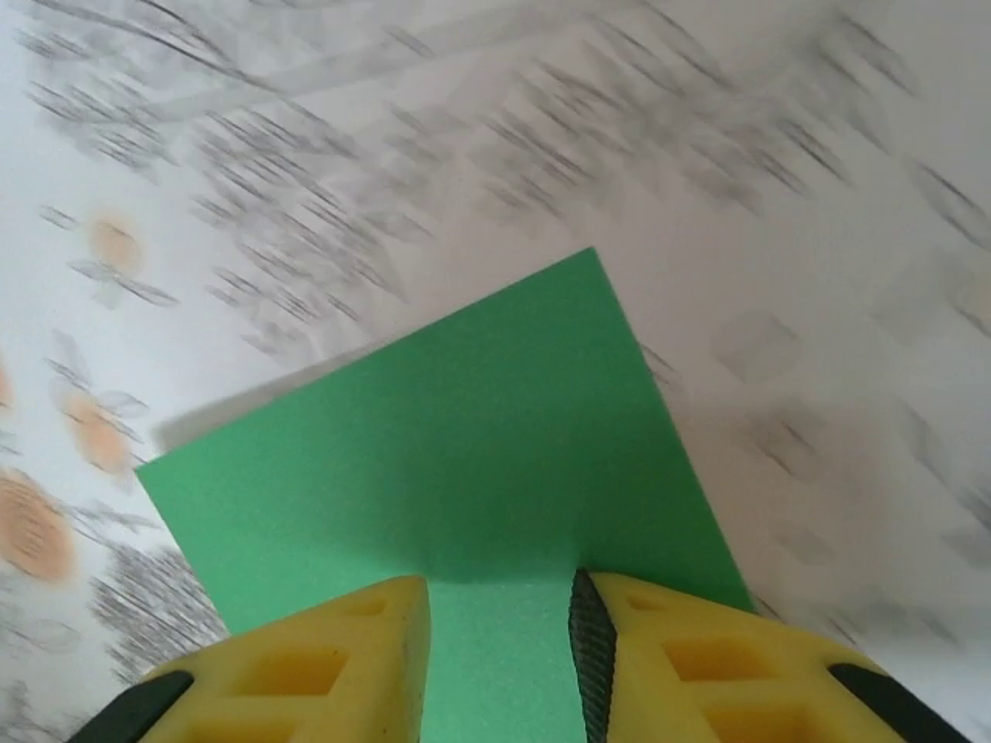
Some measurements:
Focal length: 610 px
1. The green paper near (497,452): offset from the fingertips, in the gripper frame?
Left by 0.1 cm, up by 2.3 cm, forward by 0.7 cm.
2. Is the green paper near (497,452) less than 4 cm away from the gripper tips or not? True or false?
True.
